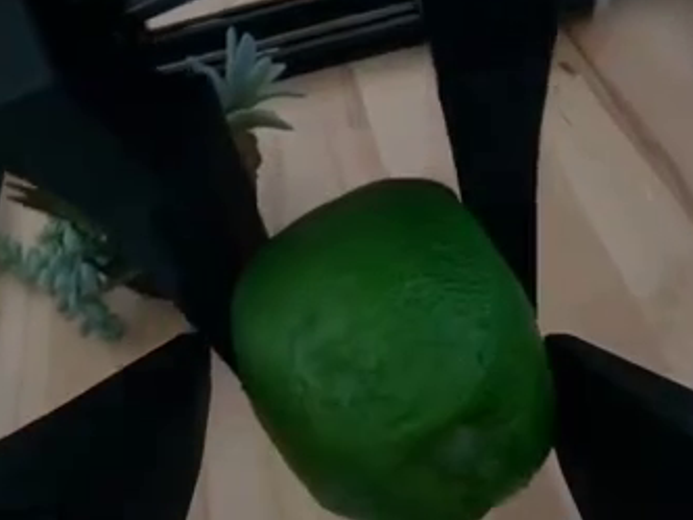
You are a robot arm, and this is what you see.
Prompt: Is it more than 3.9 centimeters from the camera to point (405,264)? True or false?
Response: true

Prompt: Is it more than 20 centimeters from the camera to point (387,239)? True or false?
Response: false

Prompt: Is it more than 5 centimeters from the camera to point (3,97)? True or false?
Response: true

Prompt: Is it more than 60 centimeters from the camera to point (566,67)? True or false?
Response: false

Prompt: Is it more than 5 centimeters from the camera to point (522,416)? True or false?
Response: true

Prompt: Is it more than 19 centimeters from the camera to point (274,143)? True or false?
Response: true

